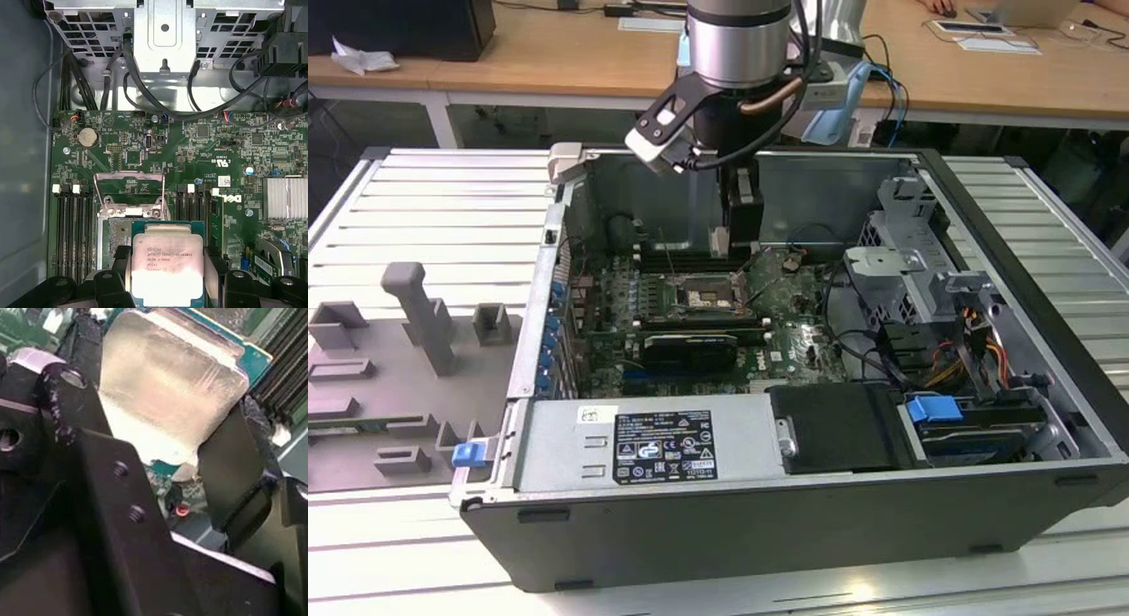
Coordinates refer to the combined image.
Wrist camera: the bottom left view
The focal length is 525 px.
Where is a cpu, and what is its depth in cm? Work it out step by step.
Location: (171, 373)
Edge pixels: (103, 344), (225, 416)
Span in pixels = sqrt((225 - 103)^2 + (416 - 344)^2) = 142 px
Actual span: about 4.1 cm
Distance = focal length * actual span / span in pixels = 525 * 4.1 / 142 = 15.2 cm
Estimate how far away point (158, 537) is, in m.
0.076
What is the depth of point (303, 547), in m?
0.094
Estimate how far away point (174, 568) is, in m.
0.072
